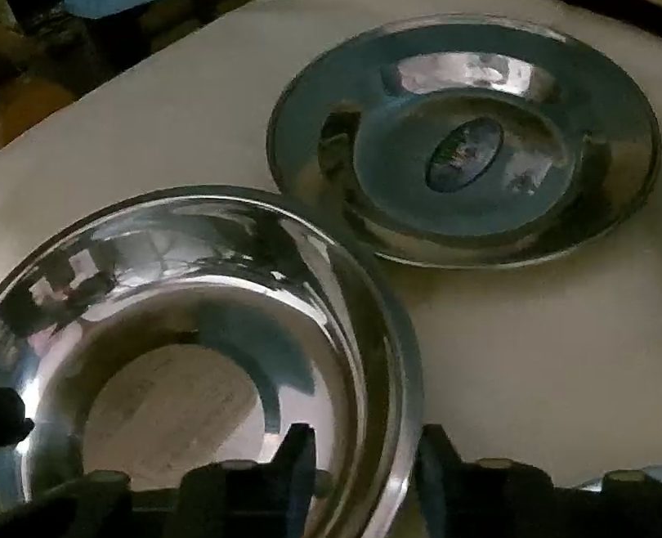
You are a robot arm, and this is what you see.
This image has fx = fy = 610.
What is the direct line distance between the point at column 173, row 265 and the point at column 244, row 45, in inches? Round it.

6 inches.

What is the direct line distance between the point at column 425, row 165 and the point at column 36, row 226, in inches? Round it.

6 inches.

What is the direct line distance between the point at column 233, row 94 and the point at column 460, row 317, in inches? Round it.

6 inches.

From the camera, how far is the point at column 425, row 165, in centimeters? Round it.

24 centimeters.

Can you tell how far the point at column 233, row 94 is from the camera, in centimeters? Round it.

28 centimeters.

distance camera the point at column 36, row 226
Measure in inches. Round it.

9 inches.

